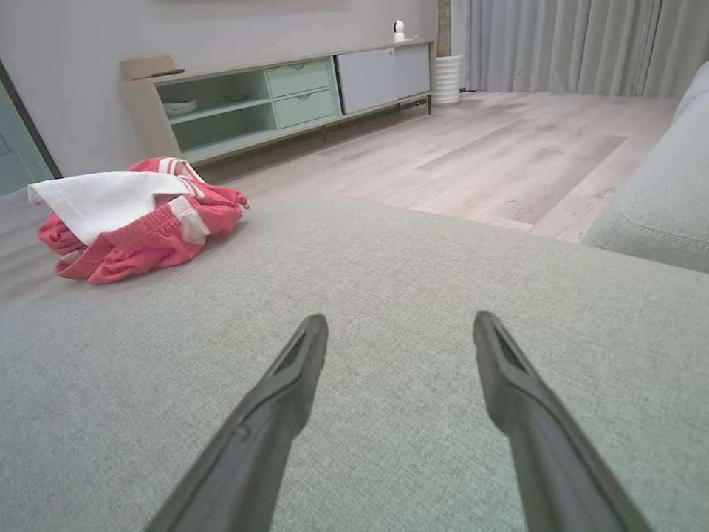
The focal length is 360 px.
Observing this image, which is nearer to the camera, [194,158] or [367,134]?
[194,158]

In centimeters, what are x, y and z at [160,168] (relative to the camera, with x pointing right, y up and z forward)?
(-24.0, 12.0, 48.8)

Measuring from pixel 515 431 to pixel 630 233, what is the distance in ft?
1.476

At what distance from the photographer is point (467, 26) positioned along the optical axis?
339.4 centimetres

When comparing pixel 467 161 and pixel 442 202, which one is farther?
pixel 467 161

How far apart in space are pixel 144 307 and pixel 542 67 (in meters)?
3.778

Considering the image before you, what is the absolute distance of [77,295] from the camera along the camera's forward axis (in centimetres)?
36.2

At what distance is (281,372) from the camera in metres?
0.086

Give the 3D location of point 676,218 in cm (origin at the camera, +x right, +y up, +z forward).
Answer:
(36.5, 5.6, 37.5)

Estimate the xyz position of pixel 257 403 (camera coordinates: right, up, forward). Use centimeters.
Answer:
(-2.0, -2.9, 7.6)

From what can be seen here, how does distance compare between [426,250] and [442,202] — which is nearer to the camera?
[426,250]

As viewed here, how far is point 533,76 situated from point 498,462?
3855 mm

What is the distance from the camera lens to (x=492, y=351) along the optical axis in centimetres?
8.4

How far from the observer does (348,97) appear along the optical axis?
2.295 meters

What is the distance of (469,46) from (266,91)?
8.152ft

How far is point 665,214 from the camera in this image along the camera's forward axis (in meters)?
0.387

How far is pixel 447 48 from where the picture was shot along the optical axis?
9.946 feet

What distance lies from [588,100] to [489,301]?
3213 mm

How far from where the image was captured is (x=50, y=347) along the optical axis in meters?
0.297

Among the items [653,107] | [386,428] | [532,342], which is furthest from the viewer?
[653,107]

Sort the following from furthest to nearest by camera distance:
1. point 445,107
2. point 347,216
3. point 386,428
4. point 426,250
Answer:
point 445,107 → point 347,216 → point 426,250 → point 386,428

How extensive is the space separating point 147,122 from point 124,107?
0.175 m

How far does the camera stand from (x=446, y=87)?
3005 mm
